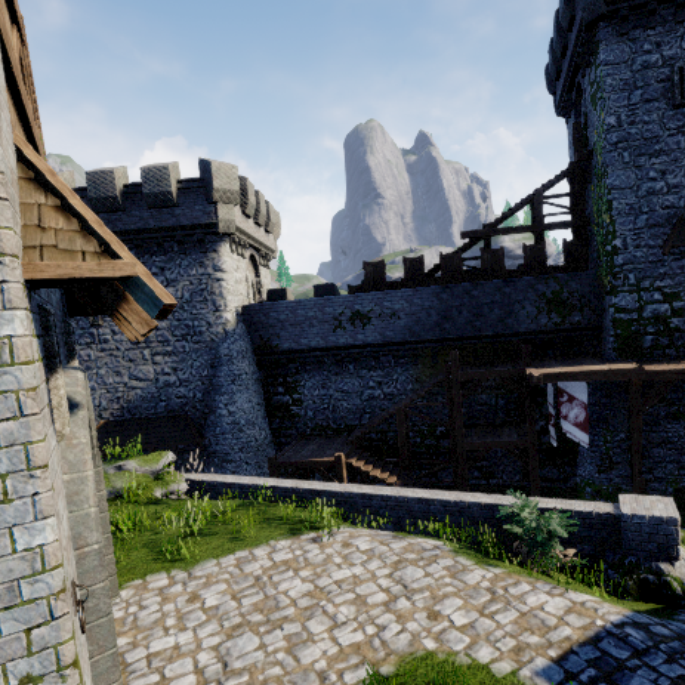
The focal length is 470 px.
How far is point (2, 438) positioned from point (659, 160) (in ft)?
74.1

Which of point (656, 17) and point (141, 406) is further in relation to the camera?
point (141, 406)

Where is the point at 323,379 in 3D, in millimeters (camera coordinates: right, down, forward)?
(-902, 1983, 25210)

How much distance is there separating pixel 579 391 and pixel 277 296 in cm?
1835

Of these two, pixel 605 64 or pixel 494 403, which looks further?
pixel 494 403

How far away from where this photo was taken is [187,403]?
24.4m

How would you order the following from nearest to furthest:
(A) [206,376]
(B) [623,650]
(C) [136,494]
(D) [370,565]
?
1. (B) [623,650]
2. (D) [370,565]
3. (C) [136,494]
4. (A) [206,376]

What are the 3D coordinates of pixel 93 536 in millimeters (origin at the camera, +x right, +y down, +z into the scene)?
(-2467, 1955, 4972)

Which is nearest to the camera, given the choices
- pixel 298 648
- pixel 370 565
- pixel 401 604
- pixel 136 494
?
pixel 298 648

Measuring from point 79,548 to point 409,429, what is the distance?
61.3 ft

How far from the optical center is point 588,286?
21214 millimetres

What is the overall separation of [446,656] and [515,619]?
46.8 inches

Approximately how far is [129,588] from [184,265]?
17947 millimetres

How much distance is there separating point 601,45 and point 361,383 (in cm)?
1821

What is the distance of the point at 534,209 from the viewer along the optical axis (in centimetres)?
2402

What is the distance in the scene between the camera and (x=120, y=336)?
2444 cm

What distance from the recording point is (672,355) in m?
18.5

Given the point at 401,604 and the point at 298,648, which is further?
the point at 401,604

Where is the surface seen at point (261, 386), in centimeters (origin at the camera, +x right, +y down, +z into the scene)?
(-411, 234, 2513)

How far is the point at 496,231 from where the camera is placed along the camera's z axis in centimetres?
2323

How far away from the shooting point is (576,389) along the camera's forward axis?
57.3ft

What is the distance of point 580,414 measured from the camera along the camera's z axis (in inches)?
688

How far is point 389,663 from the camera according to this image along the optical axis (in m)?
5.77
